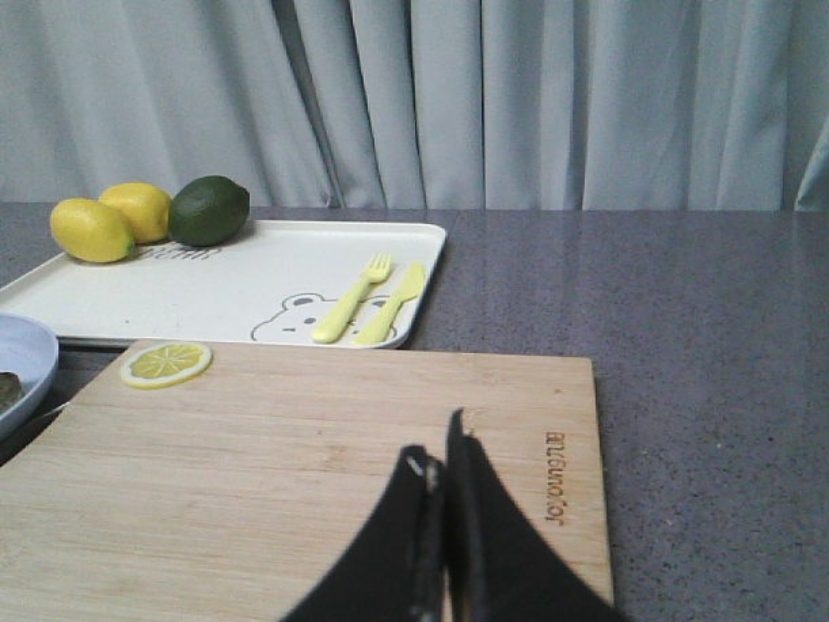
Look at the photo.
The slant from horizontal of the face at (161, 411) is 0 degrees.
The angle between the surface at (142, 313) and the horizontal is 0 degrees.
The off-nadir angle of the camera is 63 degrees.
